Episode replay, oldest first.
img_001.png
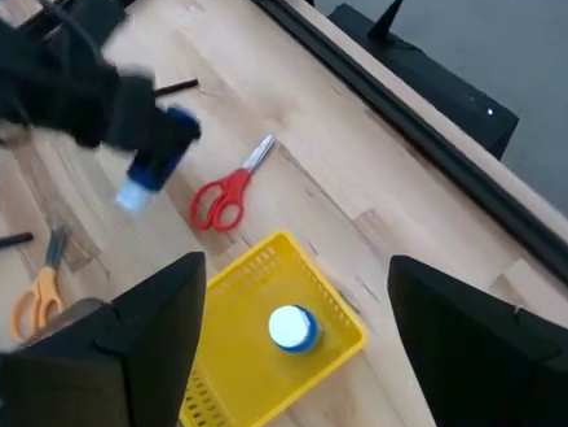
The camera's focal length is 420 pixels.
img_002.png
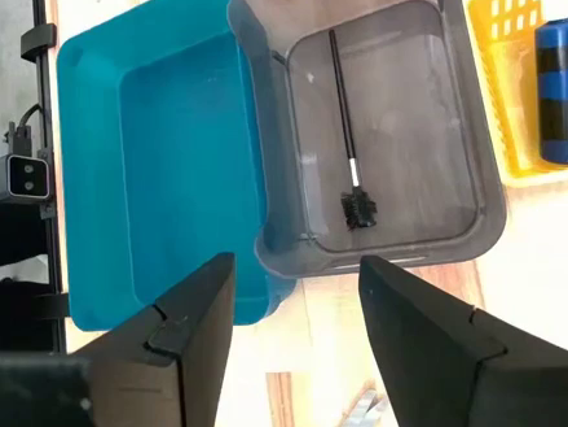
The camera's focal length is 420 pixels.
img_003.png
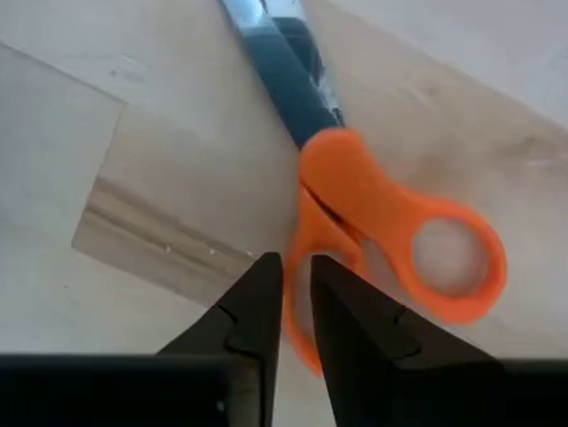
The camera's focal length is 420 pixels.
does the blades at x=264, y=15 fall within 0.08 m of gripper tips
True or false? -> True
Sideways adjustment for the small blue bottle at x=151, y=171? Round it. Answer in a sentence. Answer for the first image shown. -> The left/right gap between the gripper fingers and the small blue bottle at x=151, y=171 measures 0.10 m to the left.
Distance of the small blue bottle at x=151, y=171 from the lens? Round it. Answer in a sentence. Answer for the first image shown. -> Relative to the camera, the small blue bottle at x=151, y=171 sits at a depth of 0.36 m.
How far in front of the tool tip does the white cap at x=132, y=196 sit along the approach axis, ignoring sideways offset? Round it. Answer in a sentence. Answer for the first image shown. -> For the fingertips to be even with the white cap at x=132, y=196, the arm must advance 0.24 m.
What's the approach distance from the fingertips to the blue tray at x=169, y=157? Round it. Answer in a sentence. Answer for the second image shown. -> For the fingertips to be even with the blue tray at x=169, y=157, the arm must advance 0.29 m.
